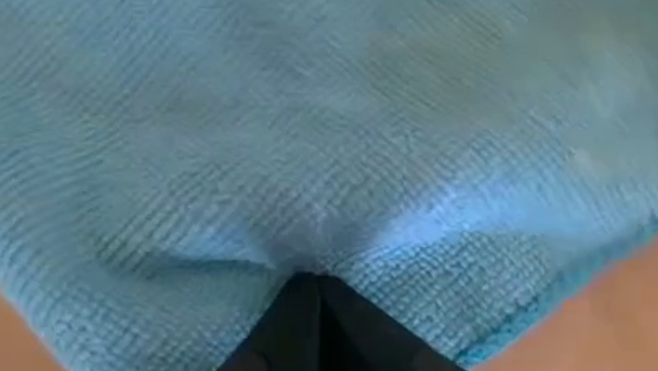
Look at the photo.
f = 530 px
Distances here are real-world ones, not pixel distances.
Q1. how far away is point (462,293) from point (484,334)
No need to be exact.
A1. 1 cm

Q2. How far from the camera would you say point (577,208) is?
A. 3 cm B. 23 cm C. 11 cm D. 6 cm
A2. C.

Q3. From the camera, how far is point (466,159)?
A. 18 cm B. 11 cm
A3. B.

Q4. More than 5 cm between the camera and point (462,293)?
A. Yes B. No
A4. A.

Q5. If you stretched a string from point (440,149) straight to point (48,257), how long would it be?
A. 8 cm B. 5 cm
A5. A.

Q6. Could you estimate how far point (440,149) is from the camera?
A. 5 cm B. 11 cm C. 23 cm
A6. B.

